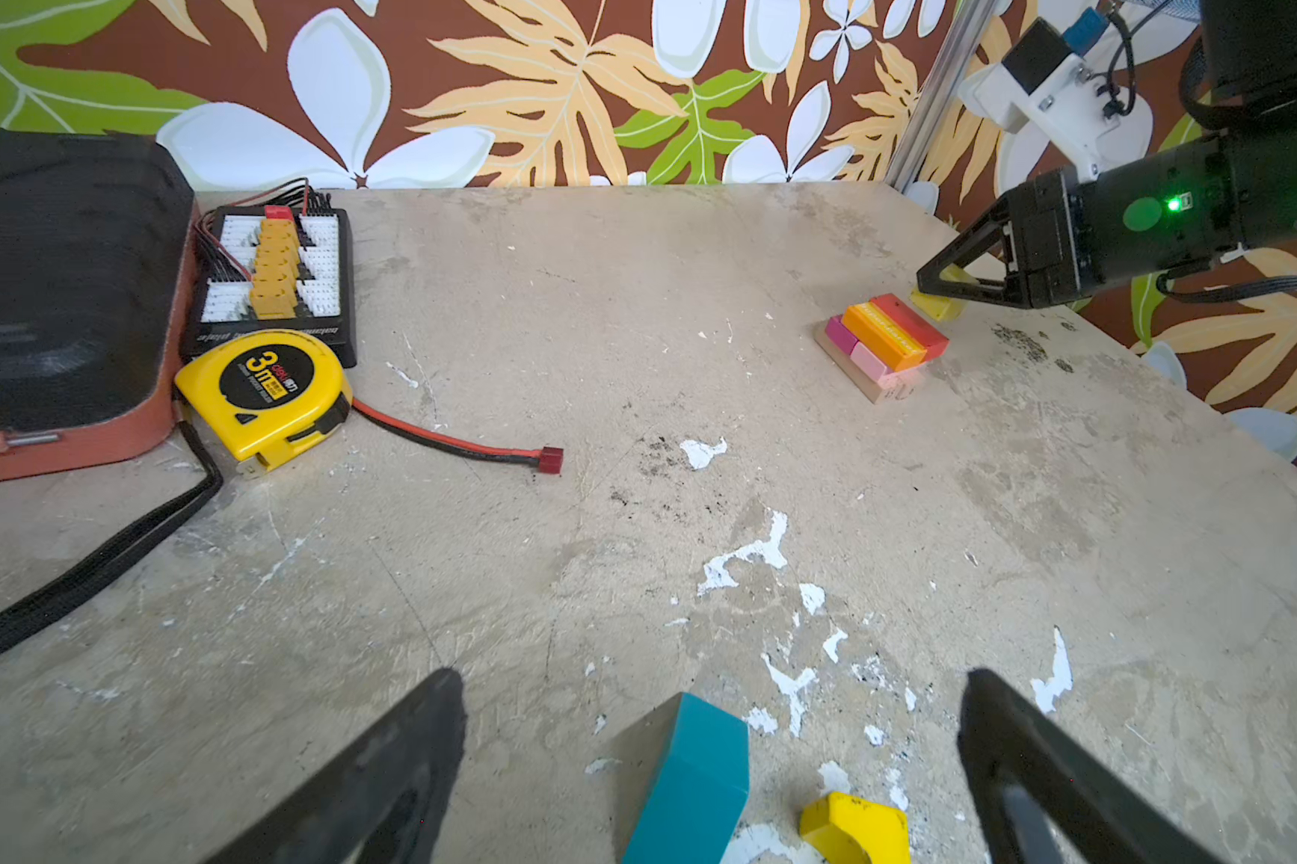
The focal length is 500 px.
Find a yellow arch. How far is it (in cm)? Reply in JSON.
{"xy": [856, 830], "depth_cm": 16.7}
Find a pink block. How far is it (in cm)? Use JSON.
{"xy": [867, 362], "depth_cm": 37.0}
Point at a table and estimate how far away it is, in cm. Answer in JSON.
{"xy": [697, 322], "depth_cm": 39.0}
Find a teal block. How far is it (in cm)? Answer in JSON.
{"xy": [690, 780], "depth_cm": 16.7}
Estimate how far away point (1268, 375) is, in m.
0.533
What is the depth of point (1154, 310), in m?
0.599
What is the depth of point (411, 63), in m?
0.402
